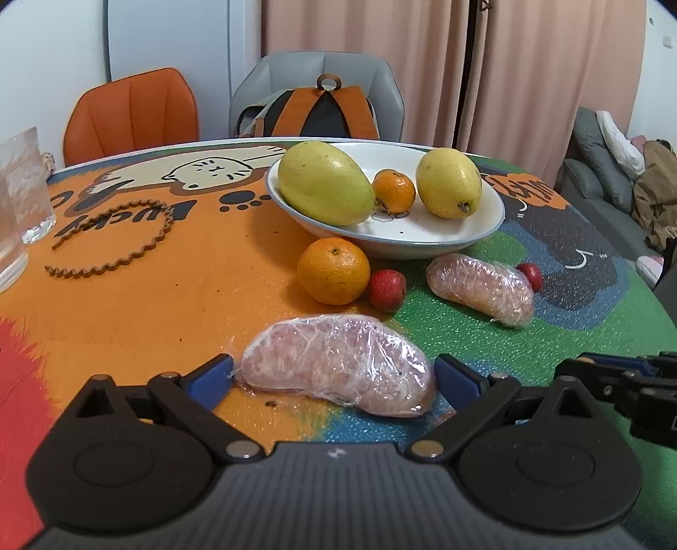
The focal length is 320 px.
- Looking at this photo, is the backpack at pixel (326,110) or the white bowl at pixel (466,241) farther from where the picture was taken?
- the backpack
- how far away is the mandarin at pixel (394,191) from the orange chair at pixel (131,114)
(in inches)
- about 40.2 inches
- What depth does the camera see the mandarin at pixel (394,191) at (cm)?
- about 25.6 centimetres
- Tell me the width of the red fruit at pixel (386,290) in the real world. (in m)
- about 0.023 metres
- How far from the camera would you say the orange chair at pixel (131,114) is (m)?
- about 0.781 metres
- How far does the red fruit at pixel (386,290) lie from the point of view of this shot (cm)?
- about 18.2 centimetres
